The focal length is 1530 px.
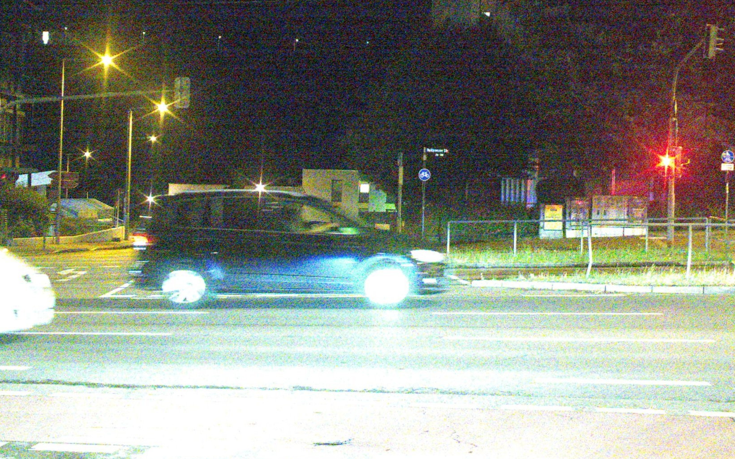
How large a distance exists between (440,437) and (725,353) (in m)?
6.68

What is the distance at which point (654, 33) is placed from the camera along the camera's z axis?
52.7m

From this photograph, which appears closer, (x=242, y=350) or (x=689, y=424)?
(x=689, y=424)

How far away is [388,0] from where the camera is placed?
3093 cm

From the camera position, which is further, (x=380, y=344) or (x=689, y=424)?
(x=380, y=344)

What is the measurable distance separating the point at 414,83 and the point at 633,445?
50.7 m

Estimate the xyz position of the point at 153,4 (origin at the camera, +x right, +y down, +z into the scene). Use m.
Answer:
(-4.38, -4.58, 31.37)

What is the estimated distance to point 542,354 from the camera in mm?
15693

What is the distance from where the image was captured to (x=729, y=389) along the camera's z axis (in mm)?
13244

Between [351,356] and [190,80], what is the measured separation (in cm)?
3844

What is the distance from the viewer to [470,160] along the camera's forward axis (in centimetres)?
5923

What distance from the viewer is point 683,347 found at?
16.4 metres

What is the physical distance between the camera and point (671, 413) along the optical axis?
11799mm

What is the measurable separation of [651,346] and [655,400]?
4022 mm

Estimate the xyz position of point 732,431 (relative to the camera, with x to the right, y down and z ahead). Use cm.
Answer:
(258, 141, 1083)

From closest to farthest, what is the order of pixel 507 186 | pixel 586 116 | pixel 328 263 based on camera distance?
pixel 328 263 → pixel 586 116 → pixel 507 186

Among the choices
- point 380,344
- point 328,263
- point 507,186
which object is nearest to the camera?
point 380,344

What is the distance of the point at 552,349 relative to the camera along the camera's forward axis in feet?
53.1

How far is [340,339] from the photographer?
16910 millimetres

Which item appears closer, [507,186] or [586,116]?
[586,116]

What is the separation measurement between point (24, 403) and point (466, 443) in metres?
3.51

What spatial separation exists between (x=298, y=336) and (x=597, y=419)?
21.7 ft

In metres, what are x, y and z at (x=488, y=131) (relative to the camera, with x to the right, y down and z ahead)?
(4.57, -3.66, 57.69)
